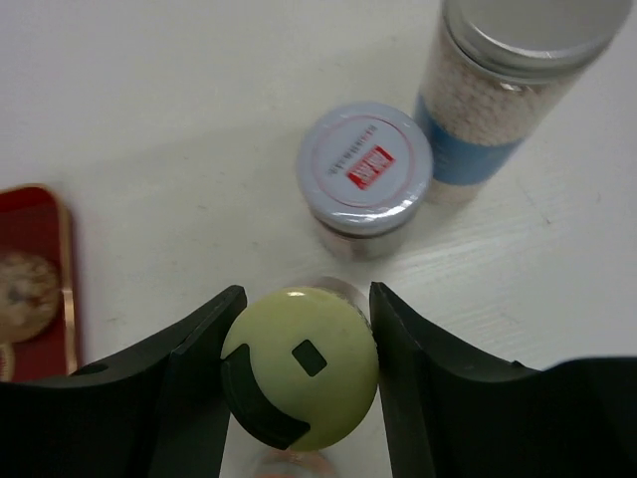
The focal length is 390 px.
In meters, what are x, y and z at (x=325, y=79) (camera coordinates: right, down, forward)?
(0.004, -0.122, 0.291)

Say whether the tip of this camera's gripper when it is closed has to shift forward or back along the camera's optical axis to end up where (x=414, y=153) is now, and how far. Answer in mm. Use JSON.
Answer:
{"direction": "forward", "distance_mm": 23}

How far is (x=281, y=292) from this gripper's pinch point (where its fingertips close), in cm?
3.9

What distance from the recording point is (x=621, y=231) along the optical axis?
247 millimetres

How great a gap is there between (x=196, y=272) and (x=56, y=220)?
11.6 cm

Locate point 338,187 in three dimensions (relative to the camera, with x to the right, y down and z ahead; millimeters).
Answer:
(8, -24, 173)

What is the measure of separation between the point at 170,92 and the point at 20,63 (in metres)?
0.137

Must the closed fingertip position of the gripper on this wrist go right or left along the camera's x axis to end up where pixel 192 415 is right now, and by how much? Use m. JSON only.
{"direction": "left", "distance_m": 0.025}

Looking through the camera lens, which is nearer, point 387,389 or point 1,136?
point 387,389

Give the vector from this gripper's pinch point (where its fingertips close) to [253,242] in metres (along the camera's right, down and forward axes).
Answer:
(-0.041, -0.019, 0.120)

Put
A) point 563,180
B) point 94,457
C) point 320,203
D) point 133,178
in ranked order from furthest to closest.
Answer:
point 133,178
point 563,180
point 320,203
point 94,457

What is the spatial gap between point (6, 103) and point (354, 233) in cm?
31.8

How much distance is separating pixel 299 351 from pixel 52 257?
0.256 m

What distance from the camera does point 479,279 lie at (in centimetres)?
24.9

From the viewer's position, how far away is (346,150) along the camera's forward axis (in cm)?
17.6

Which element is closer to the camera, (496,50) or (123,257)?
(496,50)

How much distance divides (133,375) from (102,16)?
365 mm

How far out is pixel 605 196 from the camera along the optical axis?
253 mm

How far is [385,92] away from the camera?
28.4 centimetres

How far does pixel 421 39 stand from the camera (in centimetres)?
29.1

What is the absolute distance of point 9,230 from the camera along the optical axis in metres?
0.285

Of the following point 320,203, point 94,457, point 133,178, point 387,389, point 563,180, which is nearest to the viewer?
point 94,457

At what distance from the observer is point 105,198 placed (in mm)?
286

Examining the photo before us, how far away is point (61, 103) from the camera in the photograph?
30.8 centimetres

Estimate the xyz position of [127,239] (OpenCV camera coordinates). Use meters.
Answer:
(-0.137, -0.002, 0.278)

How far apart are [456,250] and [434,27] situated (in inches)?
6.75

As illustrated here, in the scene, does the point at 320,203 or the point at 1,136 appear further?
the point at 1,136
